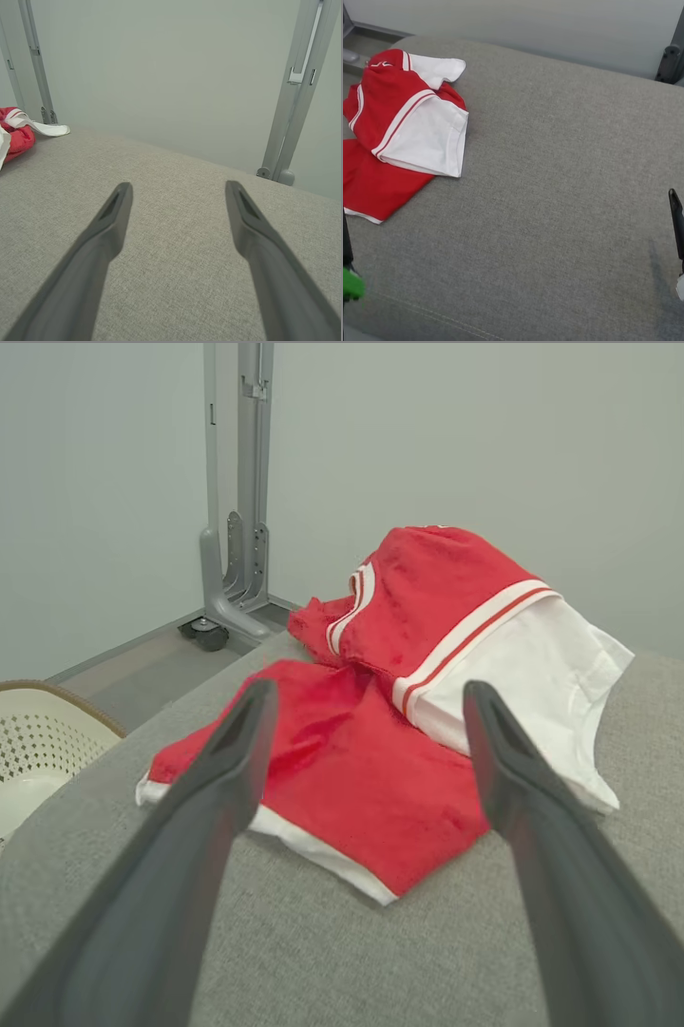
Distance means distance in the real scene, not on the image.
The segment joining the point at (526, 1000) and the point at (644, 817) has a length of 5.2 in.
The segment joining the point at (22, 369) and the point at (496, 638) has a length of 25.5 in.
The segment joining the point at (193, 565) and the point at (564, 404) has a length of 26.6 in.
Measured from the camera, the point at (193, 565) is 35.3 in away.
The camera sees the point at (614, 464) at a depth of 24.7 in.
Seen from the camera, the point at (644, 817) lies at a depth of 10.3 in.
Relative to the camera, the point at (564, 404) sits at a depth of 24.5 in.
In this photo, of the point at (22, 369) and the point at (526, 1000), the one closer to the camera is the point at (526, 1000).
